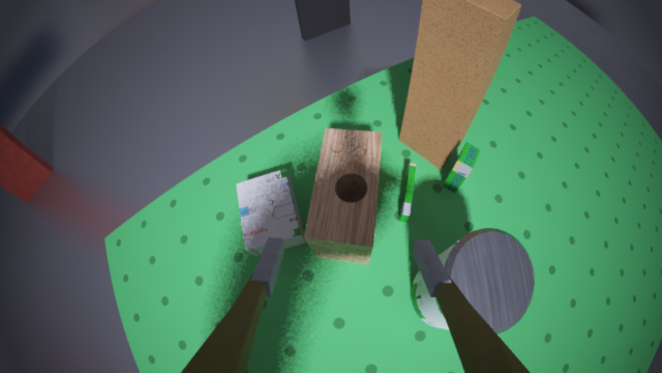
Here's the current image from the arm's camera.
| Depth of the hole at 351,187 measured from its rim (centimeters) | 4.2 |
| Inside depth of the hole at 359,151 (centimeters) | 0.3 |
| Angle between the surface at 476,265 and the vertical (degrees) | 90 |
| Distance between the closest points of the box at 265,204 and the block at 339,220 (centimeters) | 1.5 |
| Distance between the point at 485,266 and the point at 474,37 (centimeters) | 16.0 |
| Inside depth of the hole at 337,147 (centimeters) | 0.5 |
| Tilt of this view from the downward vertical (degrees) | 27 |
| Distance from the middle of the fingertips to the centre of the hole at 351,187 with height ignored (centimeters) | 6.3 |
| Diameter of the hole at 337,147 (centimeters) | 1.2 |
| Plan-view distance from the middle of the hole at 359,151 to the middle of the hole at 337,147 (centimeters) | 2.1 |
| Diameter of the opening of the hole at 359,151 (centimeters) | 1.1 |
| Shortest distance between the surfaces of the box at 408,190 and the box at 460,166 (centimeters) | 3.8 |
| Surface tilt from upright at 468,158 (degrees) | 89 |
